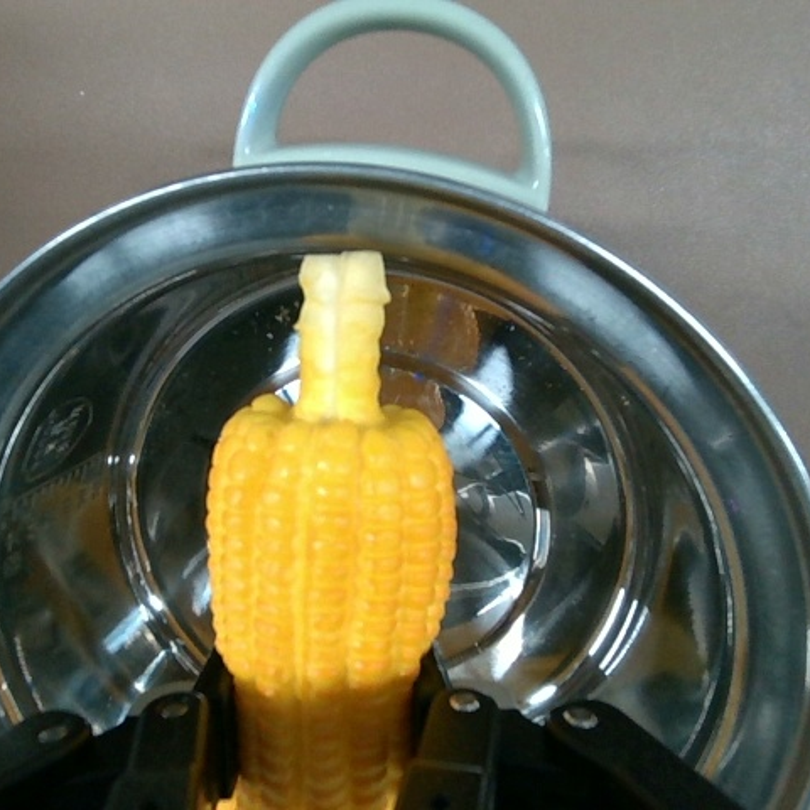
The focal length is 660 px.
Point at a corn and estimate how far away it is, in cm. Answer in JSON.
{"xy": [329, 523], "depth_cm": 11.6}
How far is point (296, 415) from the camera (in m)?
0.128
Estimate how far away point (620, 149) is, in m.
0.244
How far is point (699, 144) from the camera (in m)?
0.240
